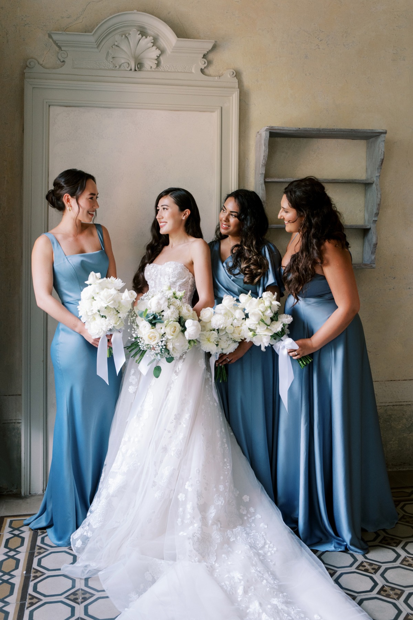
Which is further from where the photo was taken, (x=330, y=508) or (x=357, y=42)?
(x=357, y=42)

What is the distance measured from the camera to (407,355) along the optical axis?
4.03m

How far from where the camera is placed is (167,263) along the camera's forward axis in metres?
3.06

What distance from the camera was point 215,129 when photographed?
3.56m

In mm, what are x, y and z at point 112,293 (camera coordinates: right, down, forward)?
(-482, -83, 2605)

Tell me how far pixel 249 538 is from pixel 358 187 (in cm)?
257

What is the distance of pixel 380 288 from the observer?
3936 millimetres

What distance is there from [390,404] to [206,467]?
6.45 ft

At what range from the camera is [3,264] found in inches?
138

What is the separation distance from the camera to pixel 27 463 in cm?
351

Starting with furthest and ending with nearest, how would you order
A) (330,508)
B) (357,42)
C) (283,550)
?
(357,42) > (330,508) > (283,550)

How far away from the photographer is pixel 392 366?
13.2ft

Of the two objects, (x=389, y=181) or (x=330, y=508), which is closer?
(x=330, y=508)

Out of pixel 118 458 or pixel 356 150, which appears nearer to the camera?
pixel 118 458

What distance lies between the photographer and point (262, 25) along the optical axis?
11.8 ft

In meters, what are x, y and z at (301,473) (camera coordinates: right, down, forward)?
(0.54, 0.93, 2.92)

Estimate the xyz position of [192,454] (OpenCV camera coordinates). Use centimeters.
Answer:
(-7, 77, 272)

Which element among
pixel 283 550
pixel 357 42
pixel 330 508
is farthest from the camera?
pixel 357 42

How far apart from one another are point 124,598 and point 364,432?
1631mm

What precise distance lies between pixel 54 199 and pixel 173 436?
1563mm

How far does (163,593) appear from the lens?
7.38 ft

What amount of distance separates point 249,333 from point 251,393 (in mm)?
478

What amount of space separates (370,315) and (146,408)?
6.70ft
